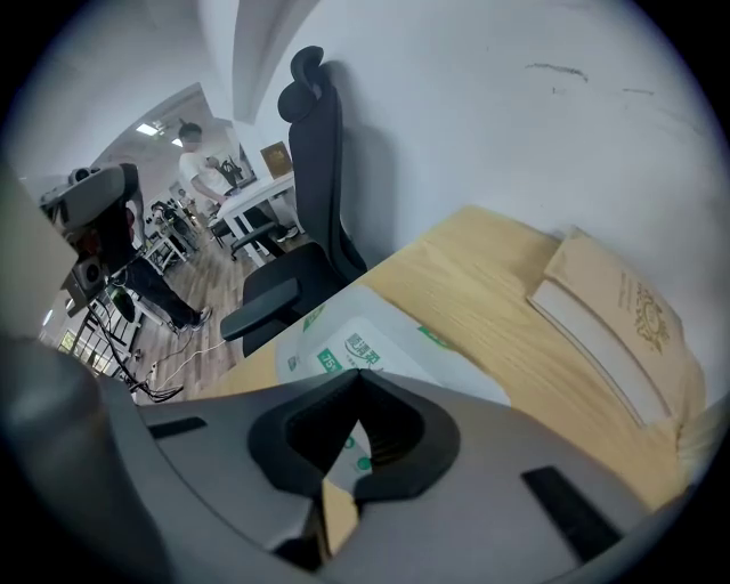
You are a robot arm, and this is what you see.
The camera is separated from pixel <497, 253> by 21 cm.
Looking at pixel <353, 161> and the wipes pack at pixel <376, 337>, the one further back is pixel <353, 161>.
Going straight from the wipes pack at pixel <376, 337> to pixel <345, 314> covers 4 cm.
